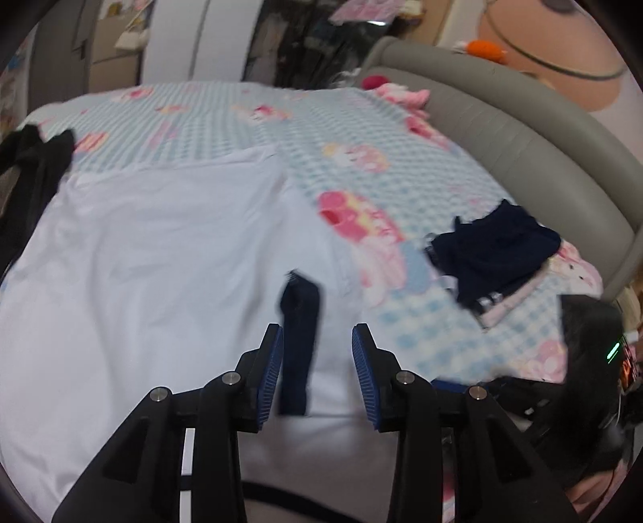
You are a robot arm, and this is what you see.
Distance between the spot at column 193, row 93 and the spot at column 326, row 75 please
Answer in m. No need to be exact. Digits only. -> 1.44
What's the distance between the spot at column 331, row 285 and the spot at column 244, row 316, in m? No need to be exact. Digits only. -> 0.08
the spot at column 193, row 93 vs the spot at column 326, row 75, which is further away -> spot at column 326, row 75
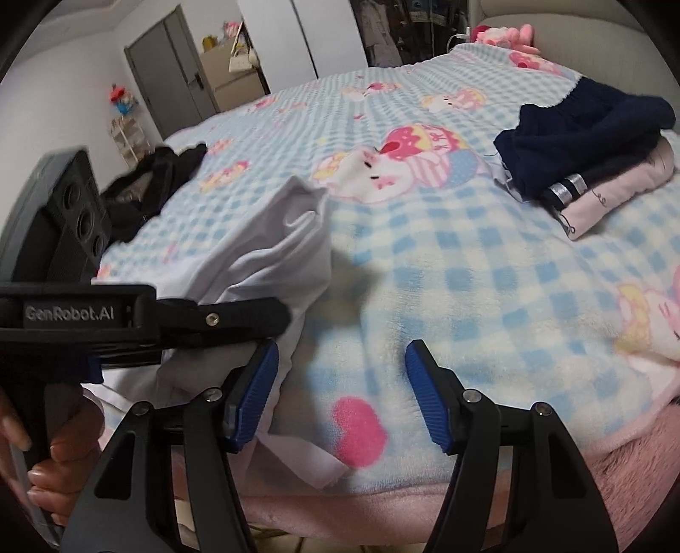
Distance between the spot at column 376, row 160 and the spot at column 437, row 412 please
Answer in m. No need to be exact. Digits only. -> 0.30
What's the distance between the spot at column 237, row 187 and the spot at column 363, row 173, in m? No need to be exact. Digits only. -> 0.19
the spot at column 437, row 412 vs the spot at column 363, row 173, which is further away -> spot at column 363, row 173
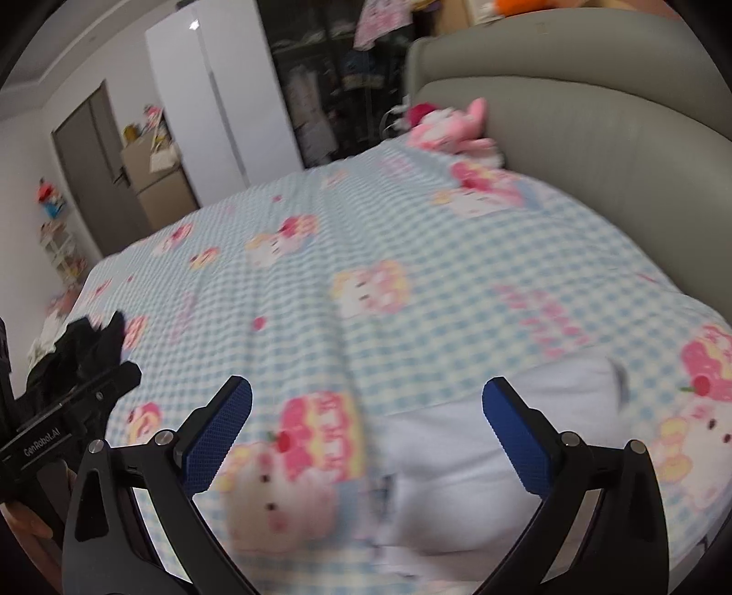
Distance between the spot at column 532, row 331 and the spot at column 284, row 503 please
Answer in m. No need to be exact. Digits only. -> 0.36
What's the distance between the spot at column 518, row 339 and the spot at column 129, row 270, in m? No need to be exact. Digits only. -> 1.29
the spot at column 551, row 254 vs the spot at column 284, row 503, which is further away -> spot at column 551, row 254
